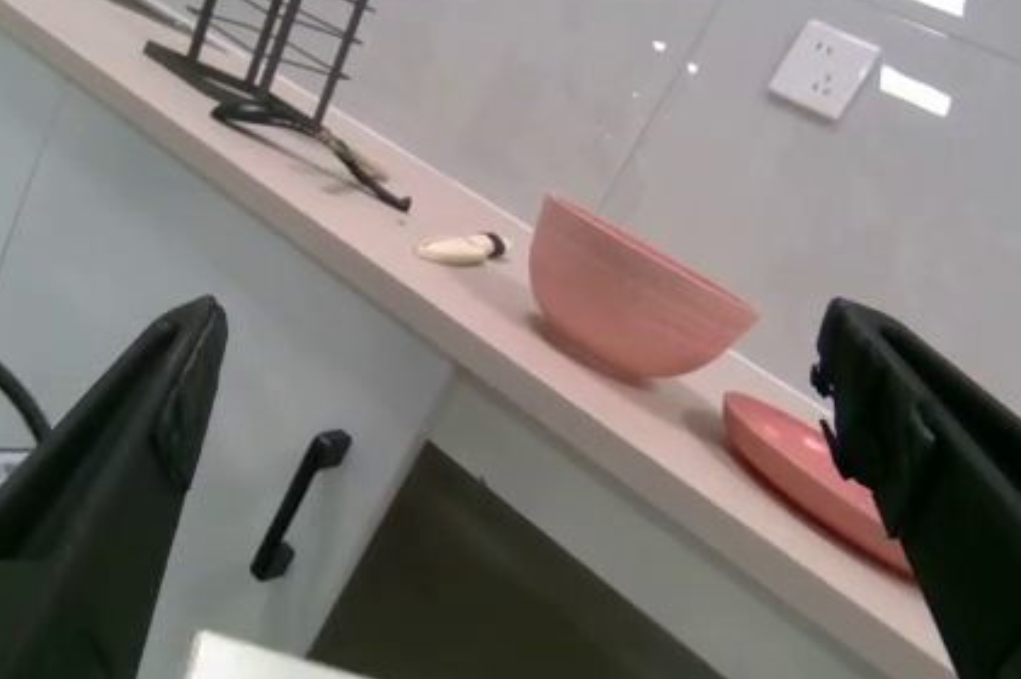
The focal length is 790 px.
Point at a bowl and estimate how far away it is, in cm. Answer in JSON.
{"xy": [641, 318], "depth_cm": 41.1}
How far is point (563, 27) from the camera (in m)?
1.024
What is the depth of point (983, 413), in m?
0.092
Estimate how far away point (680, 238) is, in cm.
94.9
